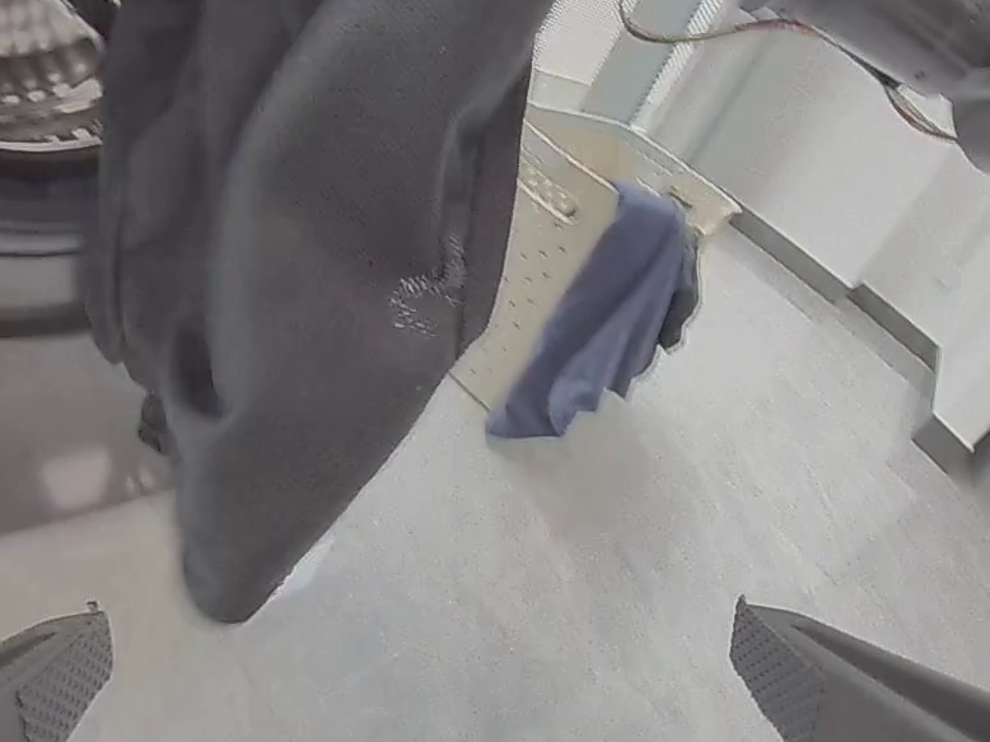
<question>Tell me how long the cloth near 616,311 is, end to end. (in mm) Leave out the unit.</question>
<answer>293</answer>
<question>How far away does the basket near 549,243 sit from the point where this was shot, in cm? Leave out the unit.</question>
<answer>76.4</answer>
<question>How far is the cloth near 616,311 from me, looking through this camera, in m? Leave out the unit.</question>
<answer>0.716</answer>
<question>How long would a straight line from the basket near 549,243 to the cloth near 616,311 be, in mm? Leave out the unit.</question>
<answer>113</answer>
